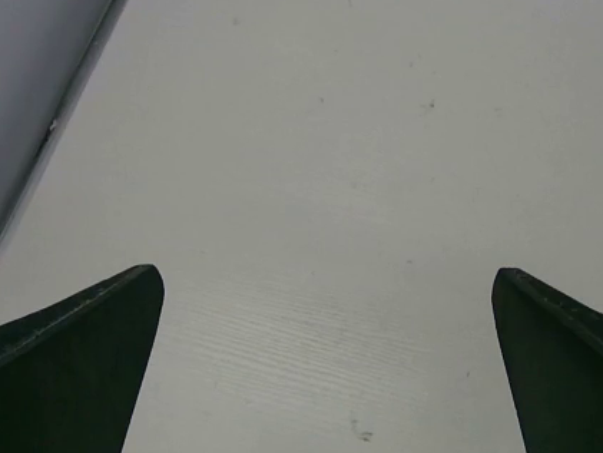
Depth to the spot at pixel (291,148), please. Close to 452 mm.
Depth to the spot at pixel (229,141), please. Close to 455 mm.
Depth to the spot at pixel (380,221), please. Close to 430 mm.
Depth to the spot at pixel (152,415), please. Close to 383 mm.
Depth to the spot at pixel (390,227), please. Close to 429 mm.
